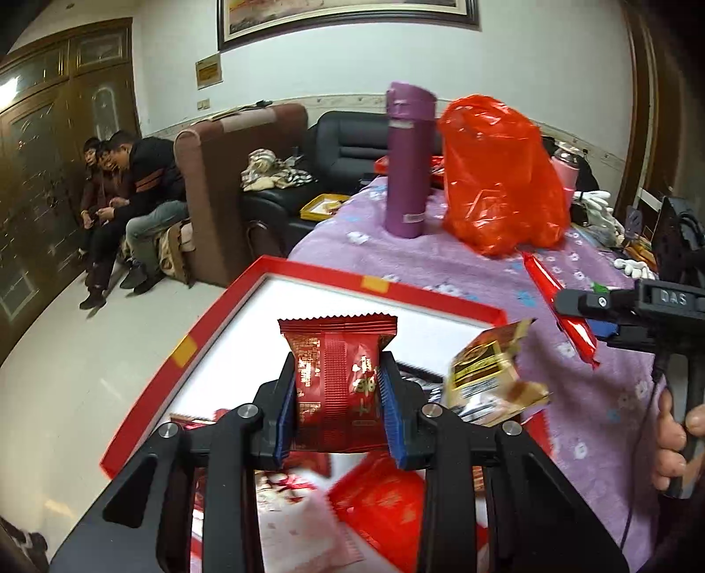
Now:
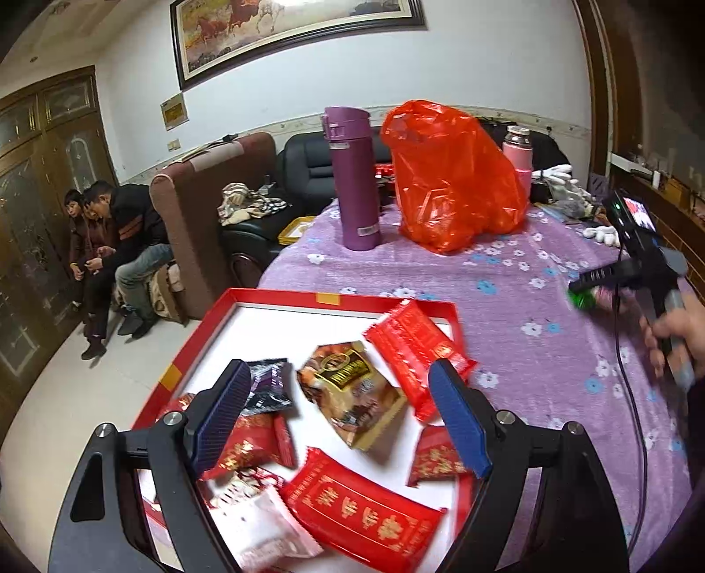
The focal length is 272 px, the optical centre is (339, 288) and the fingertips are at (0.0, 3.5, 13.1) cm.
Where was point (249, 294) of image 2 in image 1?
[283, 266]
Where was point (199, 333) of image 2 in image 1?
[222, 302]
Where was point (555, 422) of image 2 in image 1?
[579, 445]
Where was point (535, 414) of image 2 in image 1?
[564, 436]
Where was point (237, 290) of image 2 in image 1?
[269, 259]
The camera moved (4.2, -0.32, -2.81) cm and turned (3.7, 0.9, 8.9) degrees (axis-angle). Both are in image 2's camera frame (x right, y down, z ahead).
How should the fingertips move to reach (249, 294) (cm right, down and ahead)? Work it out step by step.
Match in image 1: (283, 266)
Lens distortion: too large to triangulate
Depth by eye ≈ 31.8 cm
Right of the camera ≈ -10.9 cm
Down from the camera ≈ 0.7 cm
From the fingertips = (right, down, depth) - fingertips = (-10.9, 0.7, 31.8) - (0.0, 3.5, 13.1) = (-10.9, -2.8, 18.7) cm
If I closed now, would that point be between the fingertips? no
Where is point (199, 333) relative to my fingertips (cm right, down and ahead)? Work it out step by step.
Match in image 1: (222, 302)
Lens distortion: too large to triangulate
Depth by eye ≈ 26.2 cm
Right of the camera ≈ -15.0 cm
Down from the camera ≈ 4.8 cm
From the fingertips = (right, down, depth) - fingertips = (-15.0, 4.8, 26.2) - (0.0, 3.5, 13.1) = (-15.0, 1.3, 13.1) cm
If I closed now, would that point be between the fingertips? no
